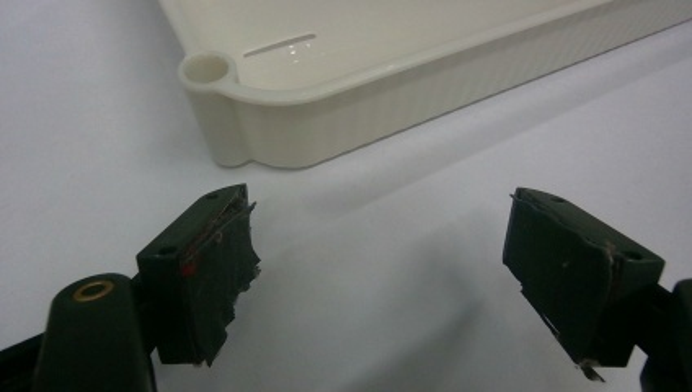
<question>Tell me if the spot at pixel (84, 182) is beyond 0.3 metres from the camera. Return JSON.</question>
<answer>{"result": false}</answer>
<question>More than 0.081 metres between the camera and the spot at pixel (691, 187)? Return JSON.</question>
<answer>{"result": true}</answer>
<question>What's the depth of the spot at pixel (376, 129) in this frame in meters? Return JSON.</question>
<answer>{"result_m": 0.141}</answer>
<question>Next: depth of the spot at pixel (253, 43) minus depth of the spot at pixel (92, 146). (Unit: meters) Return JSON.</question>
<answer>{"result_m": 0.035}</answer>
